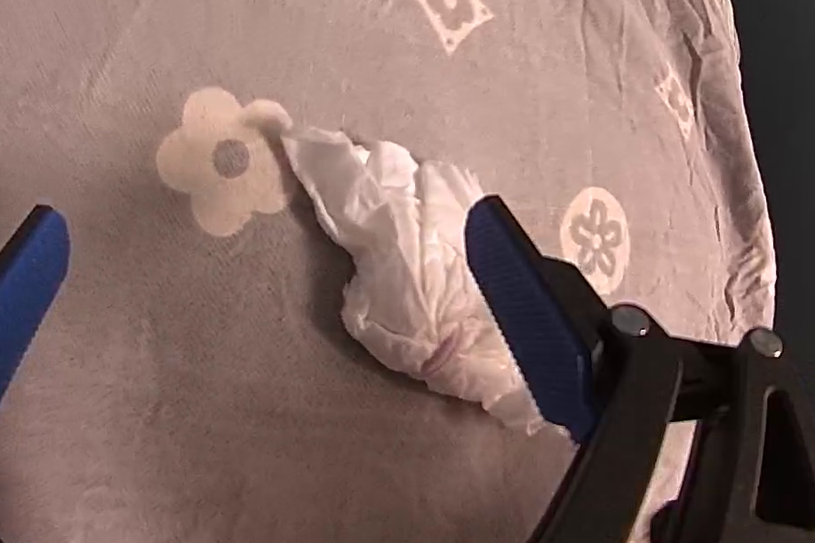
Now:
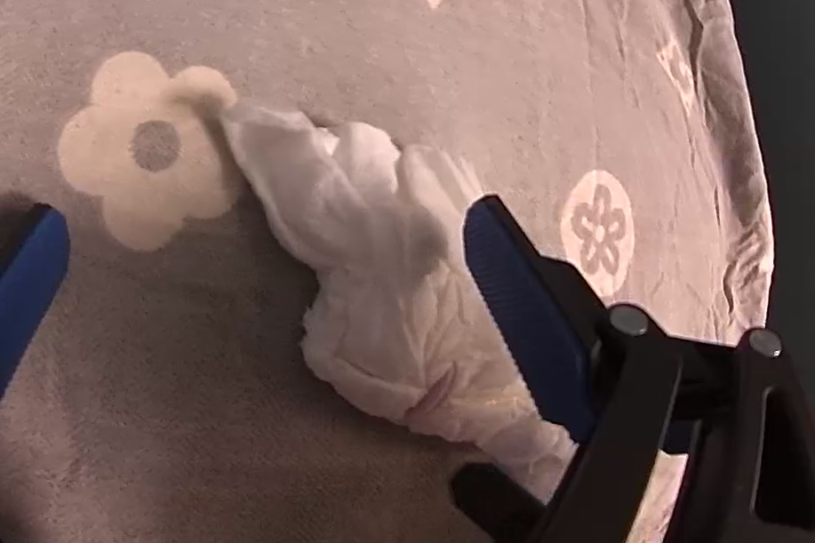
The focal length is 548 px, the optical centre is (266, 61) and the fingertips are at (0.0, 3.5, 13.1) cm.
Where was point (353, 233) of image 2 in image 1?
[379, 220]
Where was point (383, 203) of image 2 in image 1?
[403, 199]
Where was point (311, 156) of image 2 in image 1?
[349, 163]
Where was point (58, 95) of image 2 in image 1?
[156, 118]
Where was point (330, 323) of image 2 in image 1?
[362, 293]
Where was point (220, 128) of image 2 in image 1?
[281, 144]
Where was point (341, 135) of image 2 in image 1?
[372, 150]
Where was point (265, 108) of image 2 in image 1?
[314, 128]
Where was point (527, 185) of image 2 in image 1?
[528, 198]
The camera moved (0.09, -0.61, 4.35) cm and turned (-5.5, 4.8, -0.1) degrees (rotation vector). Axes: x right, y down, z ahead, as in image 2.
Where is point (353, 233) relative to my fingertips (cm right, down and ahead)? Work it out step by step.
Same point in image 1: (379, 220)
Lens distortion: small
With the camera's turn undone = (379, 220) rotated by (5.5, -4.8, 0.1) degrees = (330, 163)
Parallax in y = 163 − 233 = -70 px
Pixels from centre = 163 − 61 = 102 px
Depth = (focal length × move down − pixels from centre × move ahead) ÷ parallax = (548 × (-0.61) − 102 × 4.35) ÷ (-70) = (-334.28 − 443.7) ÷ (-70) = -777.98 ÷ (-70) = 11.1 cm
Right of the camera = (x − centre x) × depth ÷ focal length = (353 − 266) × 11.1 ÷ 548 = 1.8 cm
Down from the camera = (y − centre y) × depth ÷ focal length = (233 − 61) × 11.1 ÷ 548 = 3.5 cm
Offset = (right, down, depth) − fingertips = (1.8, 3.5, 11.1) − (0.0, 3.5, 13.1) = (1.8, 0.0, -2.0) cm
Between the fingers? yes
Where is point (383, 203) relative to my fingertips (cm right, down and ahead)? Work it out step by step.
Same point in image 1: (403, 199)
Lens distortion: small
With the camera's turn undone = (403, 199) rotated by (5.5, -4.8, 0.1) degrees = (353, 143)
Parallax in y = 143 − 203 = -60 px
Pixels from centre = 143 − 61 = 82 px
Depth = (focal length × move down − pixels from centre × move ahead) ÷ parallax = (548 × (-0.61) − 82 × 4.35) ÷ (-60) = (-334.28 − 356.7) ÷ (-60) = -690.98 ÷ (-60) = 11.5 cm
Right of the camera ≈ 2.6 cm
Down from the camera ≈ 3.1 cm
Offset = (right, down, depth) − fingertips = (2.6, 3.1, 11.5) − (0.0, 3.5, 13.1) = (2.6, -0.4, -1.6) cm
Between the fingers? maybe
